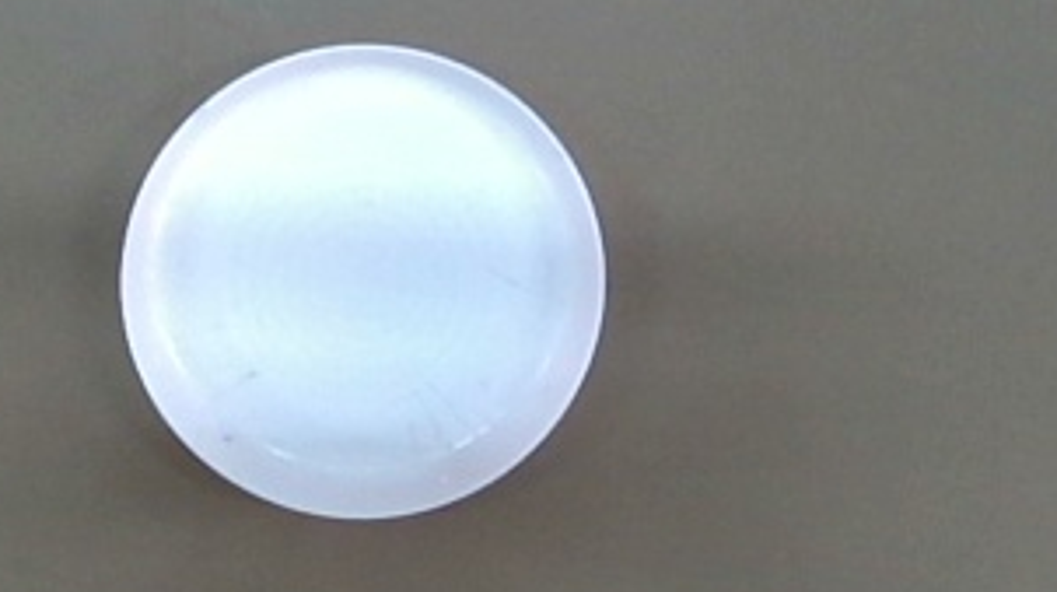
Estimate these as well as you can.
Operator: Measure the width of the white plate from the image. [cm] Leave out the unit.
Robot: 18.4
